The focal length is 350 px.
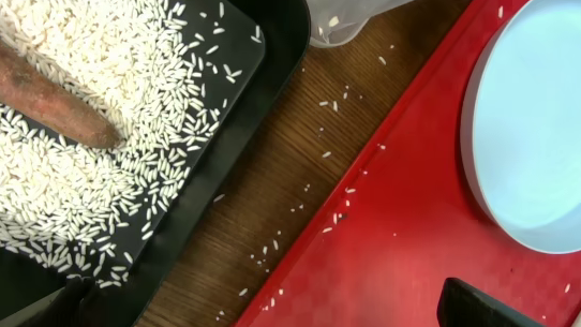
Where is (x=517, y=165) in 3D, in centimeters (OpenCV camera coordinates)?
(16.3, 0.2, 25.7)

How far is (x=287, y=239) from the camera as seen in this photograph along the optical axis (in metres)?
0.21

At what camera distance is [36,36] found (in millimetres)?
152

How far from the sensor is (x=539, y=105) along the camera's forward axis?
258 millimetres

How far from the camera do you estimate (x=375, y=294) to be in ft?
0.77

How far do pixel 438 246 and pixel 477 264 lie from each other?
4.0 centimetres

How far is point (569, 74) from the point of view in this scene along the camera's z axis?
263mm

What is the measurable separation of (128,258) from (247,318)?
7.9 cm

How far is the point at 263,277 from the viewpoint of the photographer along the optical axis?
209 mm

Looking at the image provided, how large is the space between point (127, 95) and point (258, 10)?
0.08 meters

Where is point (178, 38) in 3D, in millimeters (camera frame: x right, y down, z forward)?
(-57, -64, 176)

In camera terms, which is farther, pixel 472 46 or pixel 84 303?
pixel 472 46

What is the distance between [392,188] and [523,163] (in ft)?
0.36

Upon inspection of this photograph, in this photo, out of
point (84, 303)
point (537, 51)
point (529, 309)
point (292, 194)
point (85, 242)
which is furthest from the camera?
point (529, 309)

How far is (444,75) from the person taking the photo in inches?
9.08

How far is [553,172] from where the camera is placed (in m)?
0.27

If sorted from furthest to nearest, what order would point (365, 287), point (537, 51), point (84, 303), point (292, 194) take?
1. point (537, 51)
2. point (365, 287)
3. point (292, 194)
4. point (84, 303)

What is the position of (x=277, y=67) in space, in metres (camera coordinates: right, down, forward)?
(-0.007, -0.048, 0.176)

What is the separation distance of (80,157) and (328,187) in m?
0.14

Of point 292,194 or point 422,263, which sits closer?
point 292,194

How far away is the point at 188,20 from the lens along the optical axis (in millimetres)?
177

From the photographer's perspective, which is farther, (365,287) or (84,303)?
(365,287)

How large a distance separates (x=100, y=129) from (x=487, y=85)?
0.24 metres
